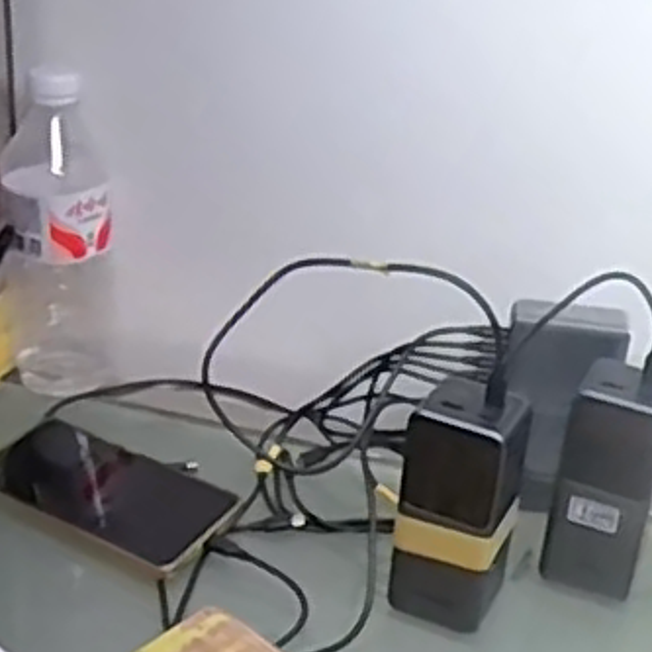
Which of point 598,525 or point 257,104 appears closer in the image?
point 598,525

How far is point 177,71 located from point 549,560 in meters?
0.56

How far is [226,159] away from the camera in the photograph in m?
1.08

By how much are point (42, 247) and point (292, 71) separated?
0.45m

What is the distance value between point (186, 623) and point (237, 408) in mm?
196

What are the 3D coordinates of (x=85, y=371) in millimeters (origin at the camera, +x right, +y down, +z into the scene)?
(-164, 31, 760)

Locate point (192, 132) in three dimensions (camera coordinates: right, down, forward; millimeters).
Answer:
(-124, -182, 1029)

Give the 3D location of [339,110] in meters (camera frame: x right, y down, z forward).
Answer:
(0.015, -0.225, 1.135)

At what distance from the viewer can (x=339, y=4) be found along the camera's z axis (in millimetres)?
1059

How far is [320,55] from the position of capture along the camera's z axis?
1085 millimetres

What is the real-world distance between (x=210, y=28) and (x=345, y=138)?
24.5 centimetres

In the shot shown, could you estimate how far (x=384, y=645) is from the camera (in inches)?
23.56

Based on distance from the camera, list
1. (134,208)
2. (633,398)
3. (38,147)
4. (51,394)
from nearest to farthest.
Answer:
(633,398), (38,147), (51,394), (134,208)

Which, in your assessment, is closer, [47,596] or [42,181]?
[42,181]

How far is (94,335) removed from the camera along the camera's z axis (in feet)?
2.50

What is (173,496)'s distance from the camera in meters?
0.82

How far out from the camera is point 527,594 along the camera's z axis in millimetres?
624

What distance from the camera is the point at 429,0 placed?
1.12 m

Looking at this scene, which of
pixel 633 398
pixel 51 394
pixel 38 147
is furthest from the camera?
pixel 51 394

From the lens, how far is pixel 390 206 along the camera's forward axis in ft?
4.00

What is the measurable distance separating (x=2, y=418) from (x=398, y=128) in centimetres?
59.9

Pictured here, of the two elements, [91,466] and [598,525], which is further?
[91,466]

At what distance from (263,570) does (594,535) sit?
0.622 feet
